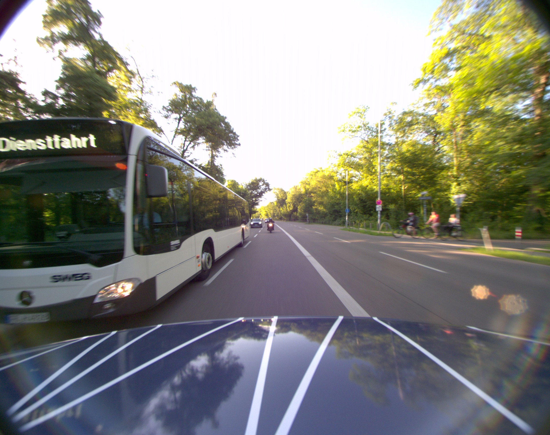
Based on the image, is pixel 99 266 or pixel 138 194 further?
pixel 138 194

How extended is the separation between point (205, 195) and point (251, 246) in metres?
6.63

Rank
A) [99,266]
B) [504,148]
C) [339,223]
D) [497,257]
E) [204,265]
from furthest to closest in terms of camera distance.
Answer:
[339,223] → [504,148] → [497,257] → [204,265] → [99,266]

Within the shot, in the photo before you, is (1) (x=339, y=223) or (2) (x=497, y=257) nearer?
(2) (x=497, y=257)

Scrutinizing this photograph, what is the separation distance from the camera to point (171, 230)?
3.65m

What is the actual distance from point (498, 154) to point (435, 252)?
13.8 meters

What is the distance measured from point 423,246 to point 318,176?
4490cm

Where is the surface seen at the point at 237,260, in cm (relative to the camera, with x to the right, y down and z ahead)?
(-159, 166, 784)

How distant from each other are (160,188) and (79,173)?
95cm

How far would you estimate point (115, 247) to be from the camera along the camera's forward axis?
2.60 meters

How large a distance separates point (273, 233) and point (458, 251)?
14.3 metres

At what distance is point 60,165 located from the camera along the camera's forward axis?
2711mm

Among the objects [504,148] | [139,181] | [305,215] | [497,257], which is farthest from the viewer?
[305,215]

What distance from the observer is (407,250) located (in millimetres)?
8693

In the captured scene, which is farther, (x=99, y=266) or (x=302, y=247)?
(x=302, y=247)

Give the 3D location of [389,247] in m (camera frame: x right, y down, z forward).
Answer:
(5.57, 1.36, 9.54)

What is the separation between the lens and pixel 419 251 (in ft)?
27.0

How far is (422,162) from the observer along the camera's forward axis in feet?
61.4

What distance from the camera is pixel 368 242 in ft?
37.7

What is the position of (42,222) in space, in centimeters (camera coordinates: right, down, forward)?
(-429, 5, 354)

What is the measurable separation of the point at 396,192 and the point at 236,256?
94.5 feet

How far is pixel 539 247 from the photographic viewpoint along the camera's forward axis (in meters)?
10.3

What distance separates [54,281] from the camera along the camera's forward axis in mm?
2384
